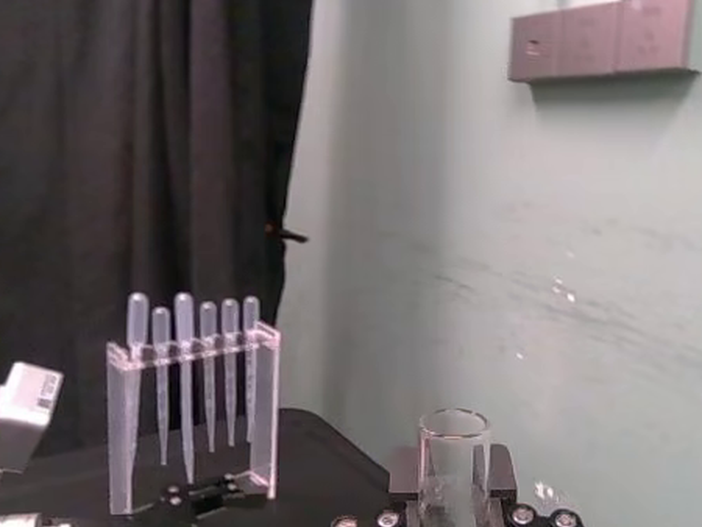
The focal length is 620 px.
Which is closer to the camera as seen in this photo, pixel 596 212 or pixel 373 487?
pixel 373 487

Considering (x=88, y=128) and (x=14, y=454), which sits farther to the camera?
(x=88, y=128)

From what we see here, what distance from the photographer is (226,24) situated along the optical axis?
92.1 centimetres

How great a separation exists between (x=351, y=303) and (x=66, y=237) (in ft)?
1.851

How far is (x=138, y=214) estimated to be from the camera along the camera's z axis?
1.075 metres

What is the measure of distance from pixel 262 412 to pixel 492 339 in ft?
1.399

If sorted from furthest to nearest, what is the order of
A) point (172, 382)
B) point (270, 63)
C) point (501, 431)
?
point (270, 63) > point (172, 382) > point (501, 431)

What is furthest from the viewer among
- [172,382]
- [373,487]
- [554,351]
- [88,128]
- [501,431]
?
[88,128]

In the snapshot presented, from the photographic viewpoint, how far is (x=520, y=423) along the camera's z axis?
92.2 cm

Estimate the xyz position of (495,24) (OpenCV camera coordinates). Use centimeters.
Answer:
(21.8, -36.2, 90.2)

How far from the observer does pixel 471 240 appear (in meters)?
0.986

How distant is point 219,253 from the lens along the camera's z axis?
3.178 feet

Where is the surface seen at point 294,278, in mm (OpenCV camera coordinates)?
(-142, 37, 1594)

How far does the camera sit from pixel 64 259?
1.183 metres

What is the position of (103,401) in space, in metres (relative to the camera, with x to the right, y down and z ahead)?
(-0.464, 0.261, 1.215)

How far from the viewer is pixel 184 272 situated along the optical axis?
1064mm

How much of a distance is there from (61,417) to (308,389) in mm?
555

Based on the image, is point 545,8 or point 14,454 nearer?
point 14,454

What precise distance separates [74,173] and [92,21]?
0.272 m

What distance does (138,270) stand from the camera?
3.564ft

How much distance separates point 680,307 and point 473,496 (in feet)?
2.080

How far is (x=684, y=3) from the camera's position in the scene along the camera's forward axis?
607 mm

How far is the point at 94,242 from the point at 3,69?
32.7cm
